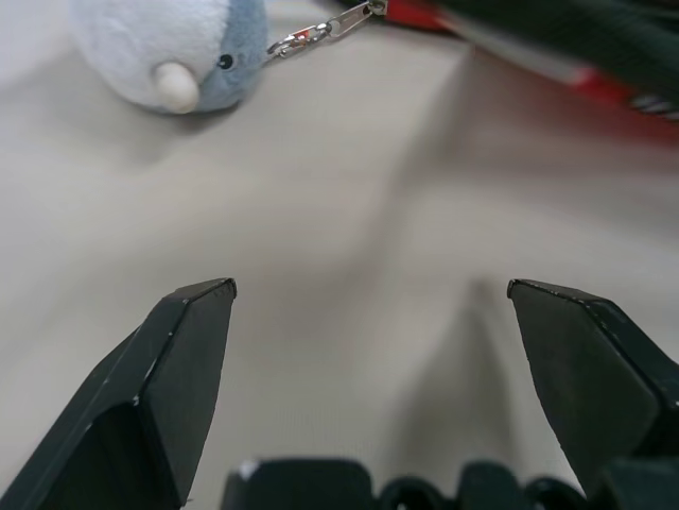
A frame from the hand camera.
[INFO] camera proximity point 497,446 vs point 180,28: point 497,446
[INFO] camera proximity point 355,299 vs point 196,463: point 196,463
[INFO] camera proximity point 448,401 vs point 154,23: point 448,401
[INFO] point 591,357 z-depth (metres): 0.071
[INFO] point 196,463 ↔ point 497,446 distance (metres): 0.066
[INFO] point 180,28 / point 448,401 distance (metres): 0.143
